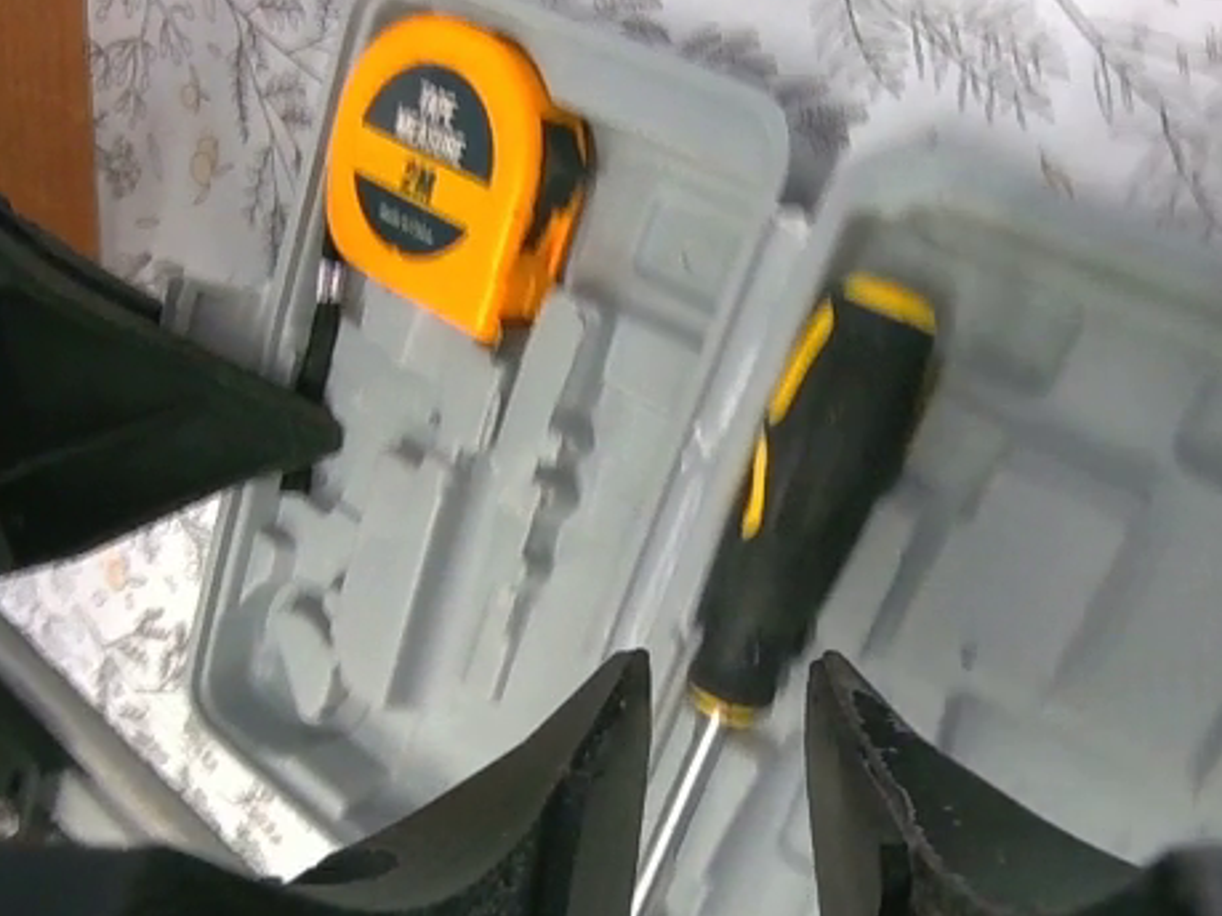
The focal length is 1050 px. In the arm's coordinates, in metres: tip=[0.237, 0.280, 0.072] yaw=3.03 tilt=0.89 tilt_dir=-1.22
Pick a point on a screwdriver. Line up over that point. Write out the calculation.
Screwdriver: at (808, 501)
Spot straight below the gripper: (864, 619)
Gap right in the picture ≈ -0.008 m
Gap up in the picture ≈ 0.022 m
Picture right, in the arm's axes = (cos(yaw), sin(yaw)) = (cos(3.03), sin(3.03)) = (-0.994, 0.111)
Picture up, in the arm's axes = (-sin(yaw), cos(yaw)) = (-0.111, -0.994)
Move = gap right × picture right + gap up × picture up = -0.008 × (-0.994, 0.111) + 0.022 × (-0.111, -0.994) = (0.006, -0.023) m
Target = tip + move = (0.237, 0.280) + (0.006, -0.023) = (0.243, 0.257) m
Distance to move = √(0.006² + (-0.023)²) = 0.024 m
Lined up before moving (within 0.02 m)? 0.024 ≥ 0.02, so no
